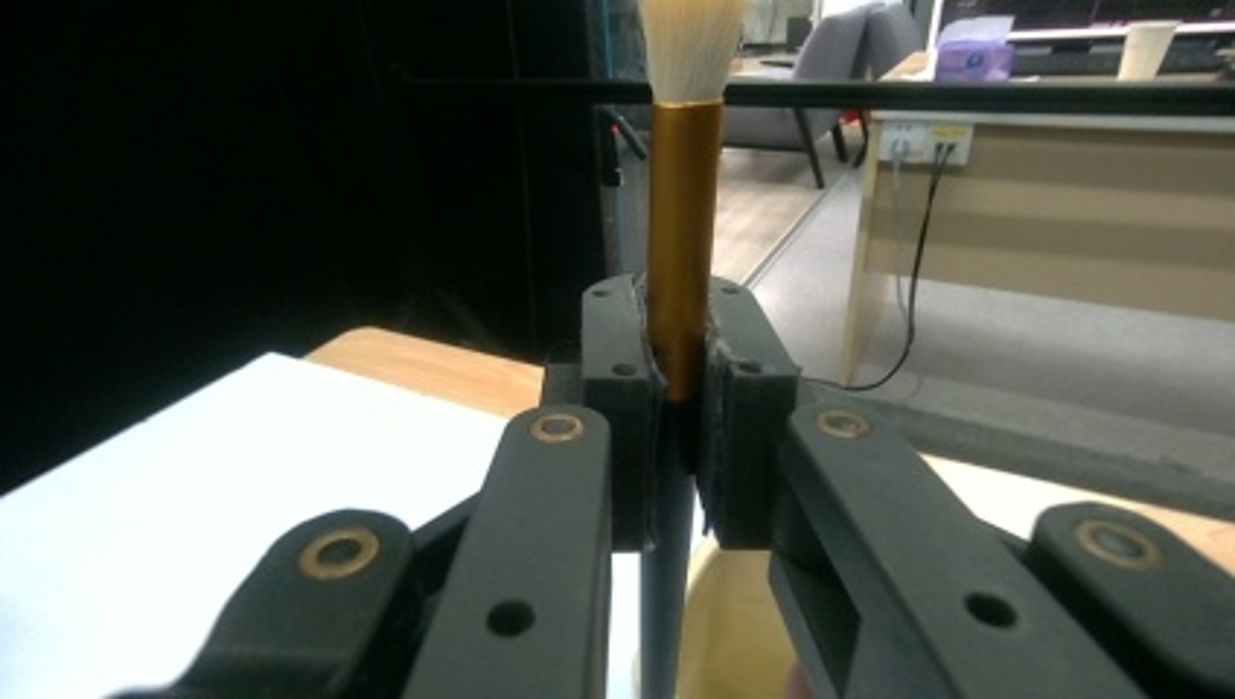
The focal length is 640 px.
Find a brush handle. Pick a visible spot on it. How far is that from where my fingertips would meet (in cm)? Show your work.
Where the fingertips would meet: at (666, 386), depth ≈ 11.2 cm
Brush handle: at (683, 120), depth ≈ 8.4 cm
Ahead = object depth − fingertip depth = 8.4 − 11.2 = -2.8 cm
Right of the fingertips ≈ 0.0 cm
Down from the fingertips ≈ -3.7 cm
Total distance = √(ahead² + right² + down²) = √((-2.8)² + 0.0² + (-3.7)²) = 4.6 cm
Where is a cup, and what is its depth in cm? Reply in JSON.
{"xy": [1151, 36], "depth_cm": 115.9}
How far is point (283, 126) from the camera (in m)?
1.259
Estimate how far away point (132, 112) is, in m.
1.000
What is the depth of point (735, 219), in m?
2.887
